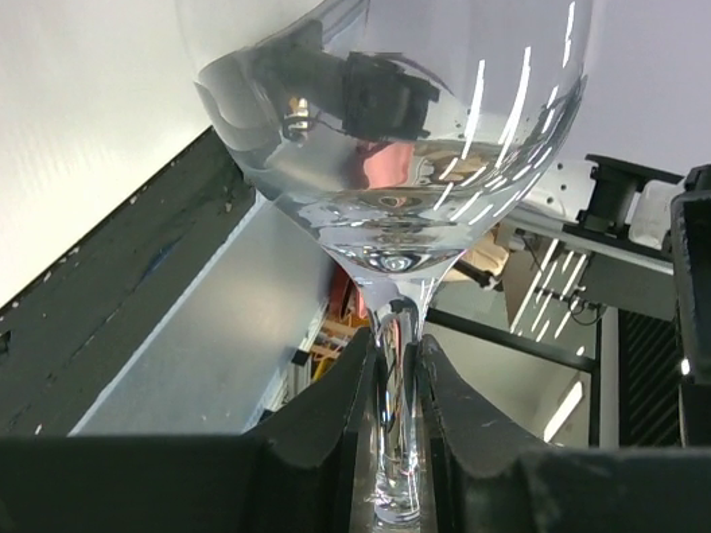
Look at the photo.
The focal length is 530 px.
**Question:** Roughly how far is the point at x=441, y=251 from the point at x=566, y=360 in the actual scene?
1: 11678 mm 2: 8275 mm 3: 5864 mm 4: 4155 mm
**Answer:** 3: 5864 mm

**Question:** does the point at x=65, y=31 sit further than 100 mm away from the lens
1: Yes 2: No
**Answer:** 1: Yes

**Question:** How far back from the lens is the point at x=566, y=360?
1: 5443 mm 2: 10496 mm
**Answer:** 1: 5443 mm

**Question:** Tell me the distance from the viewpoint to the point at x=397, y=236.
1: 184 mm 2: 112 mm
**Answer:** 2: 112 mm

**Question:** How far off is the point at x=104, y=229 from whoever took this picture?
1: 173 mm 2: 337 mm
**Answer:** 2: 337 mm

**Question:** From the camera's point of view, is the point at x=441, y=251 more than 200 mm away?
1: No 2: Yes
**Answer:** 1: No

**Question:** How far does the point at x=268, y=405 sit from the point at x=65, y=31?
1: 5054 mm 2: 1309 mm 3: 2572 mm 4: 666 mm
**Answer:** 4: 666 mm

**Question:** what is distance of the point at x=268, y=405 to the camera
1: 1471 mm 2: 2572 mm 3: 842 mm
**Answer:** 3: 842 mm

